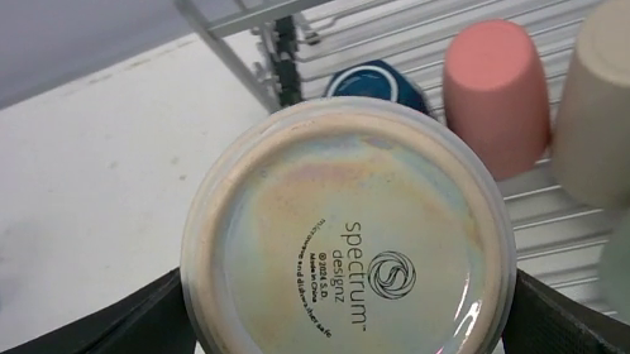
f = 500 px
Would the pink cup at (495,84) go between two walls 3 cm apart?
no
how far away is the pink cup at (495,84) from the camera in this shot
29.2 cm
Report the point-to-point distance between the pink cup at (495,84) and the beige cup at (624,123).
7.3 cm
What's the depth to the beige cup at (624,123)?
26.5 cm
